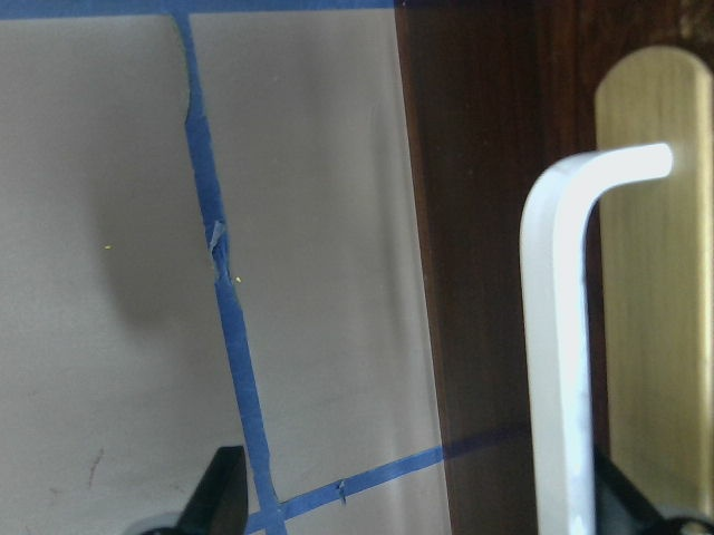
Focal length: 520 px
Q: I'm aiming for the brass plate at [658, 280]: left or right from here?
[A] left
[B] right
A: B
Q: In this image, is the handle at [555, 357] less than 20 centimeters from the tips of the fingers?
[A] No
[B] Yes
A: B
